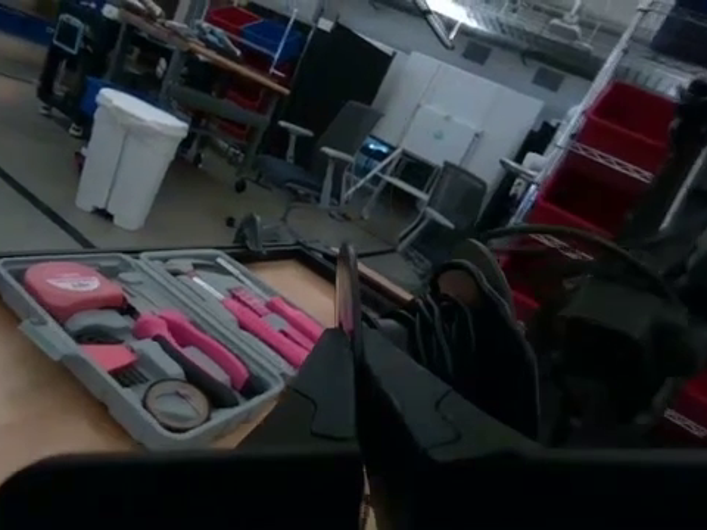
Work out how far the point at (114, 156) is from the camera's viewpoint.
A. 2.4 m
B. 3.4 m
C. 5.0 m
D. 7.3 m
A
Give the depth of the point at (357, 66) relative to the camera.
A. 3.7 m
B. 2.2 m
A
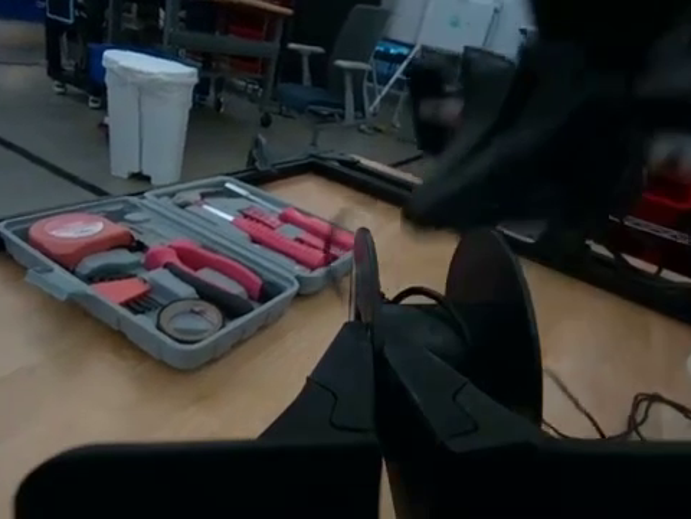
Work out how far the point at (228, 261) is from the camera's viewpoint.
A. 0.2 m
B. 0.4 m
B
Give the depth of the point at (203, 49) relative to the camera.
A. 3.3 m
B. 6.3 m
A
